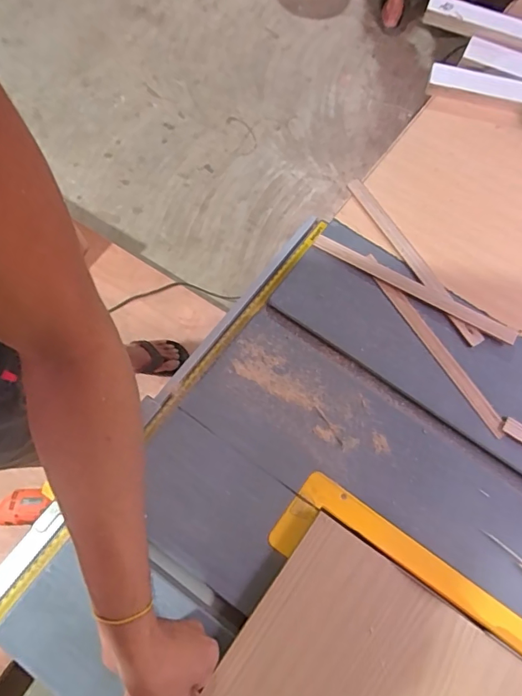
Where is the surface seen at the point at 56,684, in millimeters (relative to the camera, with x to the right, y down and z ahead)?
(-195, 324, 426)

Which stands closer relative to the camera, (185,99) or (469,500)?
(469,500)

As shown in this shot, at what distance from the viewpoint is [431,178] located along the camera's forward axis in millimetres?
635

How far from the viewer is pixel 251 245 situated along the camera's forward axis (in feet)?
5.27

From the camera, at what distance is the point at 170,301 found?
1.41m

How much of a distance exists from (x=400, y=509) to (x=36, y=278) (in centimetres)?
41.0

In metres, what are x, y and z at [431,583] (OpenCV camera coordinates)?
(0.180, 0.249, 0.441)

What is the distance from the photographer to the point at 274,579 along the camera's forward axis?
445mm

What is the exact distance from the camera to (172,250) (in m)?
1.58

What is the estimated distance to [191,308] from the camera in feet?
4.58

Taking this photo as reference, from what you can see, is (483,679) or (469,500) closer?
(483,679)

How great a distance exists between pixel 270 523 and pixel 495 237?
47.6 cm

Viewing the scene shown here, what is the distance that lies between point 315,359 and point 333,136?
1495 millimetres

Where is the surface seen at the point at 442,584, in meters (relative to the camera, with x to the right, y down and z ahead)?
(0.191, 0.250, 0.441)

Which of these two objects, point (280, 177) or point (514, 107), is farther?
point (280, 177)

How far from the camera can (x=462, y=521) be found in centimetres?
46.3

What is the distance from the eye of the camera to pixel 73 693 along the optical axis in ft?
1.38

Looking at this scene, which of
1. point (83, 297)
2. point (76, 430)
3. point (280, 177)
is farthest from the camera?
point (280, 177)

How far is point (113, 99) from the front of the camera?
175.2cm

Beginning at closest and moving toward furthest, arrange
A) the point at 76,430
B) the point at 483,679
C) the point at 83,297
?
the point at 83,297
the point at 76,430
the point at 483,679

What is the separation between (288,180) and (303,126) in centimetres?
27.7

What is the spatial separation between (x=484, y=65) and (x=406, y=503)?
644 mm

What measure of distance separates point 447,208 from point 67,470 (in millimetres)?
567
